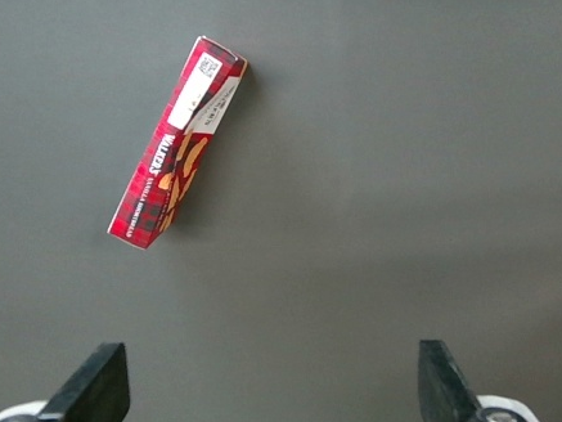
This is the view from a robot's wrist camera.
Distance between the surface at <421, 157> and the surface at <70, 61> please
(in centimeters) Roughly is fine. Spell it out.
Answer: Forty-one centimetres.
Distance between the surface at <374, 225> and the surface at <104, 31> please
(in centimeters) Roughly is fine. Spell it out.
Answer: Thirty-seven centimetres.
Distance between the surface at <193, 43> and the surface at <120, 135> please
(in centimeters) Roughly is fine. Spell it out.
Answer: Thirteen centimetres.
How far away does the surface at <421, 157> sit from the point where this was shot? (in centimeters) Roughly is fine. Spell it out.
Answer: Fifty-six centimetres.
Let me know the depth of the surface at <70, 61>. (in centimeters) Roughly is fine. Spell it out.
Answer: Fifty-five centimetres.
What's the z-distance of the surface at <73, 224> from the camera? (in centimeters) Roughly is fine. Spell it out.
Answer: Sixty centimetres.
